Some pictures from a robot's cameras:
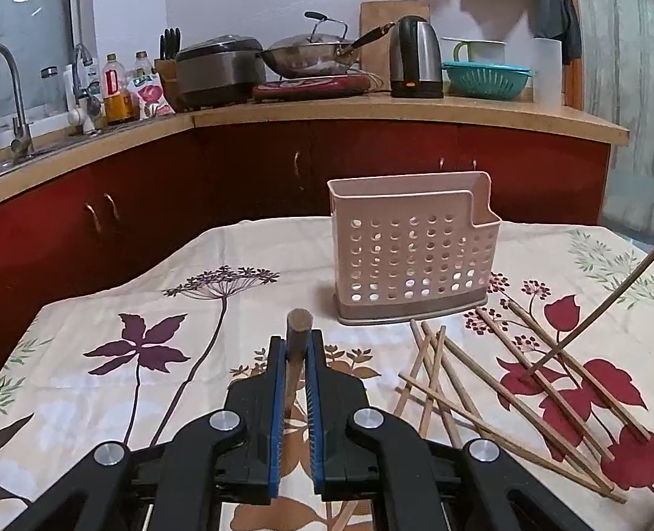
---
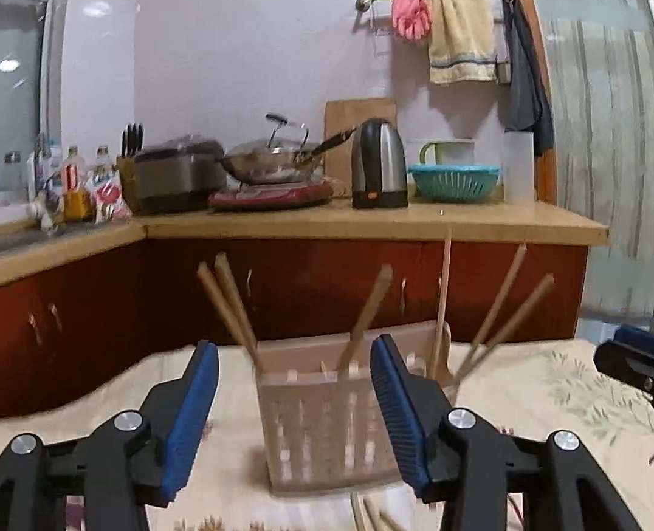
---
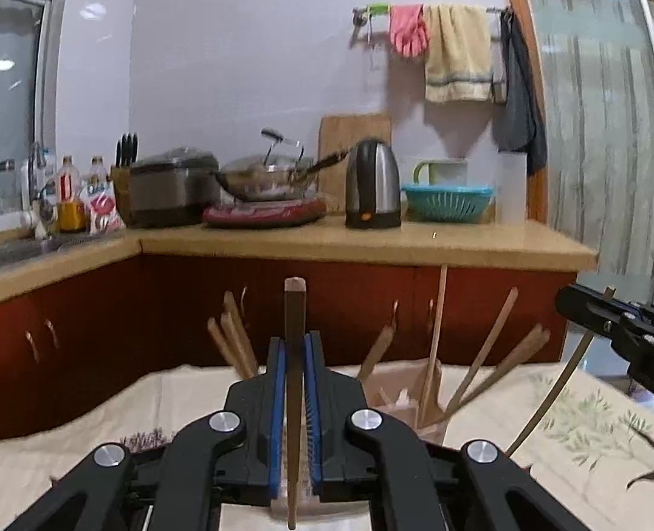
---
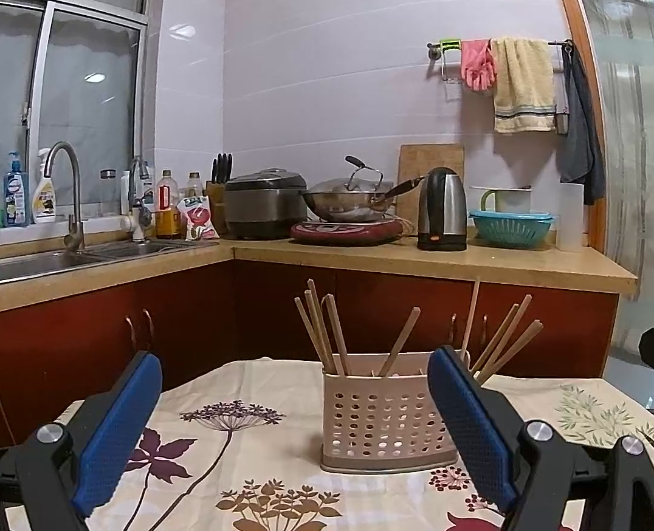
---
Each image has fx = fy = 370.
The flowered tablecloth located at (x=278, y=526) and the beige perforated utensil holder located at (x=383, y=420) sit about 173 mm from each other.
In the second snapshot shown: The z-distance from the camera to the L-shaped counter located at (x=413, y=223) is 733 mm.
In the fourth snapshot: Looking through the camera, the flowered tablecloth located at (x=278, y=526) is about 332 mm away.
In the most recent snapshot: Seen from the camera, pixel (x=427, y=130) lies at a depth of 1360 mm.
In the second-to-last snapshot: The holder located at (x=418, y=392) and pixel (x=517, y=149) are 995 mm apart.
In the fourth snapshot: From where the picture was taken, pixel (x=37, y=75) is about 979 mm away.
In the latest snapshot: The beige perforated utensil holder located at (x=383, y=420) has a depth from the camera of 411 mm.
